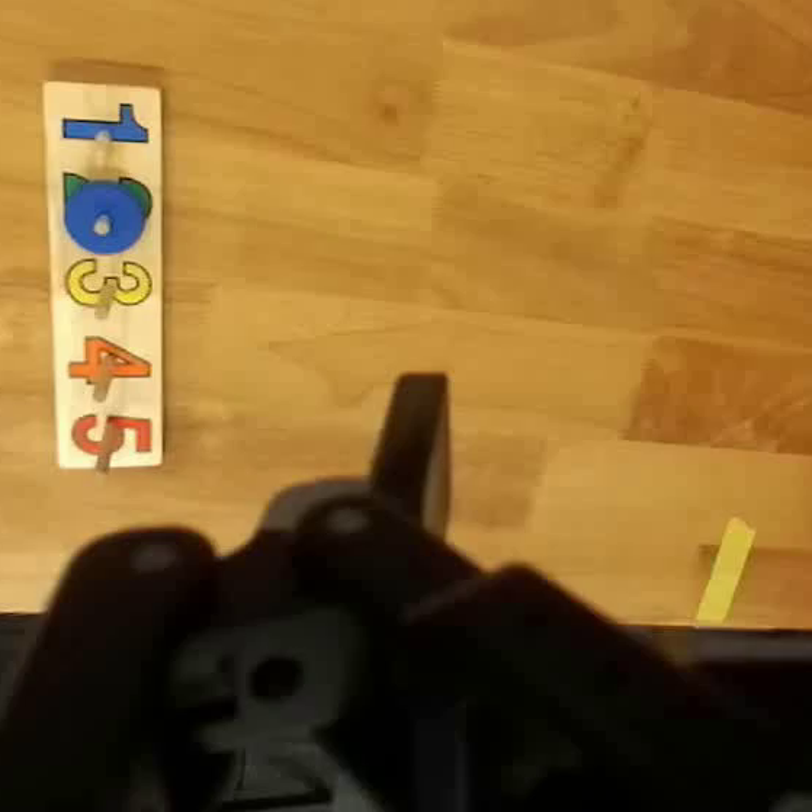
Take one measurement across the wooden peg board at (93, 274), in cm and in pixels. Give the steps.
Real size ~ 5.4 cm
Edges: (51, 275), (161, 274)
Apparent size = sqrt((161 - 51)**2 + (275 - 274)**2) = 110 px
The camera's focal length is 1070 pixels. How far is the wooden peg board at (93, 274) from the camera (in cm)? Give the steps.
Depth = focal length * real size / apparent size = 1070 * 5.4 / 110 = 52.5 cm
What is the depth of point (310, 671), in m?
0.110
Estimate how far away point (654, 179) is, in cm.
62.1
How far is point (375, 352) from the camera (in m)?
0.617
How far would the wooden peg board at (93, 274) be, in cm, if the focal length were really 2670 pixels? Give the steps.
Depth = focal length * real size / apparent size = 2670 * 5.4 / 110 = 131.1 cm
